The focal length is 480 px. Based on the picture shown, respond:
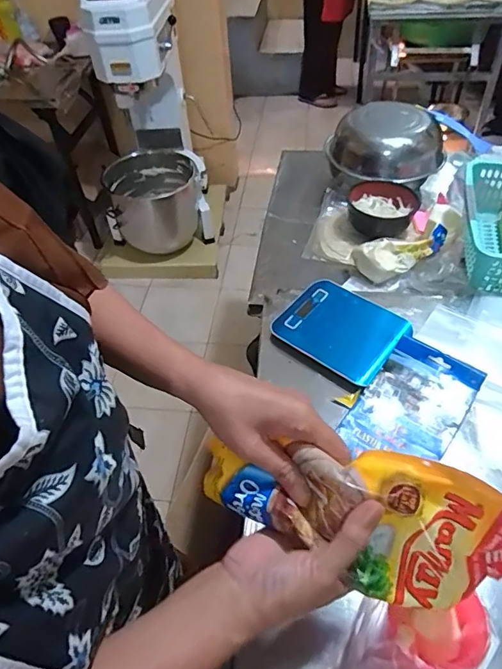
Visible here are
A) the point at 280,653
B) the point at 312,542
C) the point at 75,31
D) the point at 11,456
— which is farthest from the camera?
the point at 75,31

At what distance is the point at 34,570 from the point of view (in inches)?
8.70

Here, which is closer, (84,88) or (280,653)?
(280,653)

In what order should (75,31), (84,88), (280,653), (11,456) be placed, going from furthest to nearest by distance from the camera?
(84,88) → (75,31) → (280,653) → (11,456)

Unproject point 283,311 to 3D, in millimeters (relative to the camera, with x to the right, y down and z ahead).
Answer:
(52, -36, 740)

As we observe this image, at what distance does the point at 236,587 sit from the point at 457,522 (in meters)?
0.156

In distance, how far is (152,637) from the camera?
307 millimetres

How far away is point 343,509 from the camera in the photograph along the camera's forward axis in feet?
1.074

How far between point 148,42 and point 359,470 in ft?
5.354

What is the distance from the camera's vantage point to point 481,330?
2.271 feet

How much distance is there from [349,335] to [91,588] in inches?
19.68

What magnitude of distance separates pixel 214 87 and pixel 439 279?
1800mm

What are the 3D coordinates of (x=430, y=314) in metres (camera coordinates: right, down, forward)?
(0.270, -0.030, 0.714)

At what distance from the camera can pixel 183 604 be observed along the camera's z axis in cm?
32.0

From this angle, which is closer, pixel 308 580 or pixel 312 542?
pixel 308 580

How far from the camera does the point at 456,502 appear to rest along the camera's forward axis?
0.319m

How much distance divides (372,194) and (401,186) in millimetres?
60

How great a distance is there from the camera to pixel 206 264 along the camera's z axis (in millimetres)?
2072

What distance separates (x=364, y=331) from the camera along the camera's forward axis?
27.02 inches

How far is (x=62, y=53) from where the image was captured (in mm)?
1855

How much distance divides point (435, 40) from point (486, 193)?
1.718m

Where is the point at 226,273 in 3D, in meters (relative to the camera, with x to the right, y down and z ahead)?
(-0.105, -0.267, 2.080)

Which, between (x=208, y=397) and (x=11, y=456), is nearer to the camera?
(x=11, y=456)
